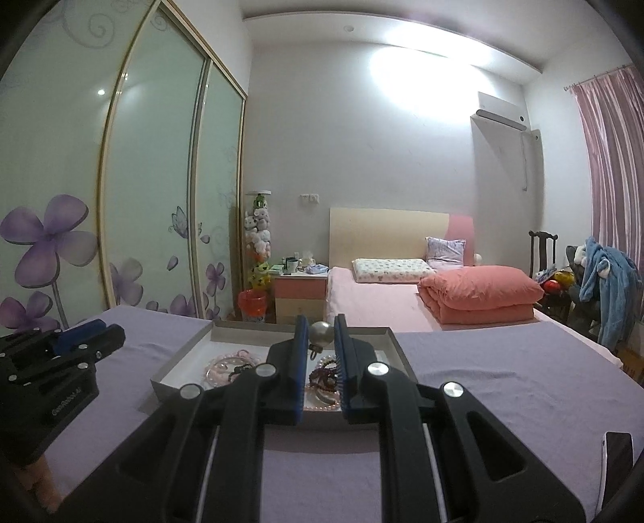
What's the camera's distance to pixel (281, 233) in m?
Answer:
2.34 m
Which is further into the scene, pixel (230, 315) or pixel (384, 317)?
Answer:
pixel (230, 315)
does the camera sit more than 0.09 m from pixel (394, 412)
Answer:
nope
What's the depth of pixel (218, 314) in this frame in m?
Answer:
1.89 m
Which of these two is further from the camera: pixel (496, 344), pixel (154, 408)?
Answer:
pixel (496, 344)
